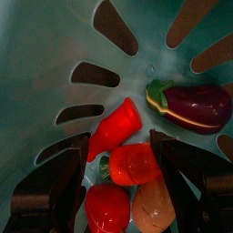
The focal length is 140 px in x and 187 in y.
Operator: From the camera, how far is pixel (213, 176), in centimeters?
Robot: It's about 7.2 centimeters away.
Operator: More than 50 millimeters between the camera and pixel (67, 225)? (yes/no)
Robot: yes
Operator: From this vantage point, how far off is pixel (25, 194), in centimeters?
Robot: Roughly 6.9 centimeters.
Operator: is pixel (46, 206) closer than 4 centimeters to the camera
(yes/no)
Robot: no
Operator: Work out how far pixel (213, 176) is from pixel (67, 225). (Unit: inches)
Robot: Straight line: 3.7 inches.
